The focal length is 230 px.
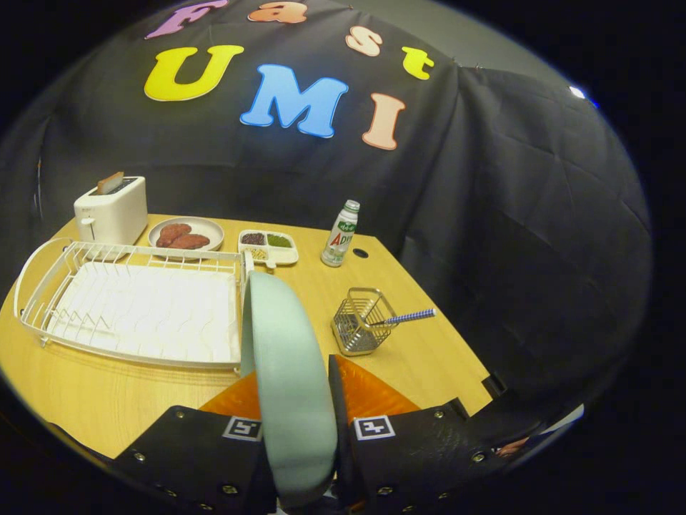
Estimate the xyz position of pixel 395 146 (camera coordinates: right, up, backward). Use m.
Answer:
(0.244, 0.556, -0.904)

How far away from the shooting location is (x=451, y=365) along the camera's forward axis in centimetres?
40.8

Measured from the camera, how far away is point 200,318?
1.099 ft

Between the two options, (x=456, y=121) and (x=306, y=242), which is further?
(x=456, y=121)

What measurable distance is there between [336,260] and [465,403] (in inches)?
19.85

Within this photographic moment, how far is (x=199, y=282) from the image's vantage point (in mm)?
401

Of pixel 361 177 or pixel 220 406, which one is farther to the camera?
pixel 361 177

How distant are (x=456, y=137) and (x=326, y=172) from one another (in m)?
0.694

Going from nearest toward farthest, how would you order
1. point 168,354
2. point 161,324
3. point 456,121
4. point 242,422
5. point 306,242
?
point 242,422 → point 168,354 → point 161,324 → point 306,242 → point 456,121

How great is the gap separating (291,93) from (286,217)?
0.550 metres

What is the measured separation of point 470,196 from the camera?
88.7 centimetres

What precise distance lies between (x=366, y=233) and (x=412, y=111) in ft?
2.348

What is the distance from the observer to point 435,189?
3.362 feet

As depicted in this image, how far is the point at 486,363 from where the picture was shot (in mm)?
737

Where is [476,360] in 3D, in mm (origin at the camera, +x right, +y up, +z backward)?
(323, -267, -432)

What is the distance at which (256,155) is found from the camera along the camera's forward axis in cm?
68.3

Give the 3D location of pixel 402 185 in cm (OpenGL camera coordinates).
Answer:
(28.5, 38.2, -102.3)

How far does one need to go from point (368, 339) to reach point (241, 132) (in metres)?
0.767

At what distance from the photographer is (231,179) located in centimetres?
69.0

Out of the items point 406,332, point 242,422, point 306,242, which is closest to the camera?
point 242,422

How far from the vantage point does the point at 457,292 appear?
0.936 metres

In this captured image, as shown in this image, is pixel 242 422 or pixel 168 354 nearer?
pixel 242 422

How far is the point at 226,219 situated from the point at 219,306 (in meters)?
0.429
